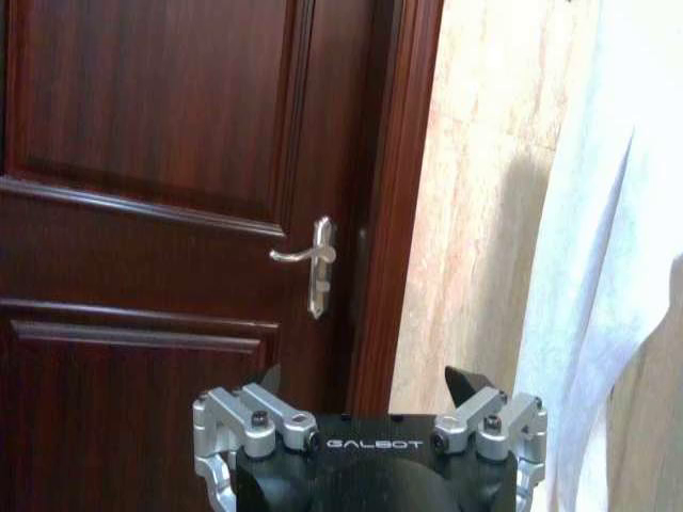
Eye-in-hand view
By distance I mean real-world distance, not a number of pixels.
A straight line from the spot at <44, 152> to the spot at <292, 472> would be 61.3 cm long.
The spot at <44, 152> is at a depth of 51.2 cm.
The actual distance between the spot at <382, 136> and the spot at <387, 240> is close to 13.0 cm.
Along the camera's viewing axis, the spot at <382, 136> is 57.2 cm out.
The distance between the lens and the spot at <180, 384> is 60.4 cm.
